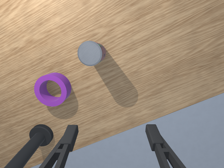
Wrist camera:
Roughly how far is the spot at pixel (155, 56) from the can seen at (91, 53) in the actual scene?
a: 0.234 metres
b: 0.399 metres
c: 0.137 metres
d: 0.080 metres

a: 0.234 metres

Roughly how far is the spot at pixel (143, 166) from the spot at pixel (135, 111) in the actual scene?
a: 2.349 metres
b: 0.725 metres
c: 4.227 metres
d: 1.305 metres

d: 1.305 metres

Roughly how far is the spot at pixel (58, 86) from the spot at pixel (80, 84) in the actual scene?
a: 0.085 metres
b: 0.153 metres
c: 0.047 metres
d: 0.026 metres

a: 0.085 metres

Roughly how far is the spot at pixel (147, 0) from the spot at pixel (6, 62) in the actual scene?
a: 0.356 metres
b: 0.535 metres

b: 0.535 metres

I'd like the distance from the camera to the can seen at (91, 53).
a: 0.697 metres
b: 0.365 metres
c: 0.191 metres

b: 0.365 metres

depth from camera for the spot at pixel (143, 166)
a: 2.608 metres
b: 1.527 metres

b: 1.527 metres

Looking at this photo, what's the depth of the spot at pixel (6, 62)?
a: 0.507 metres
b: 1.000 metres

a: 0.507 metres

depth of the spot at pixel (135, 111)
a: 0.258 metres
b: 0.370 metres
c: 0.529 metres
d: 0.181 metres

c: 0.529 metres

